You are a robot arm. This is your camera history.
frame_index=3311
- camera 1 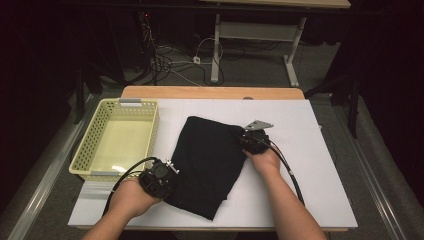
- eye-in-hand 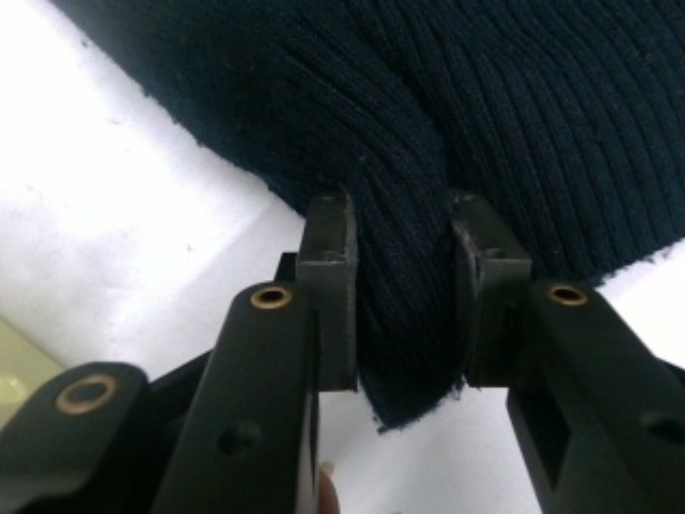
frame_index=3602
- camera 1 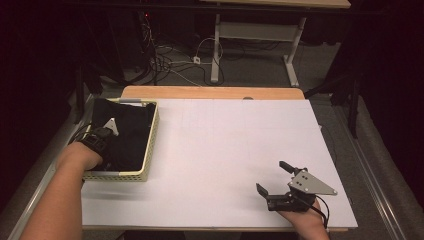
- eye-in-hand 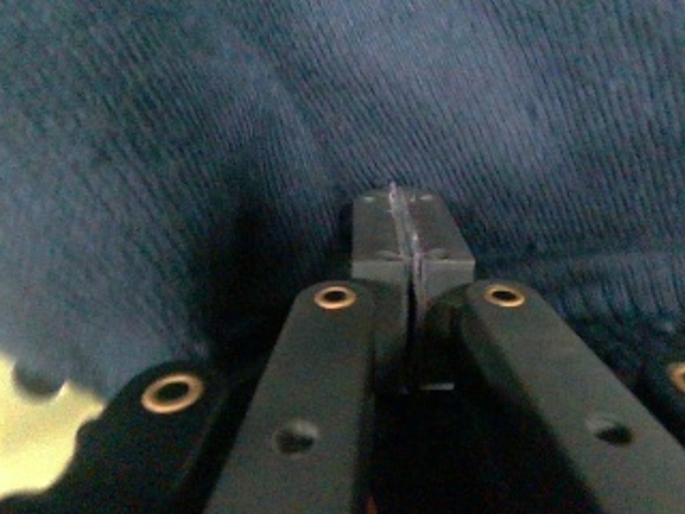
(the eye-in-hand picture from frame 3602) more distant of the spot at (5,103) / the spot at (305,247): The spot at (305,247).
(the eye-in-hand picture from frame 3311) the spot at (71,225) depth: 12.1 cm.
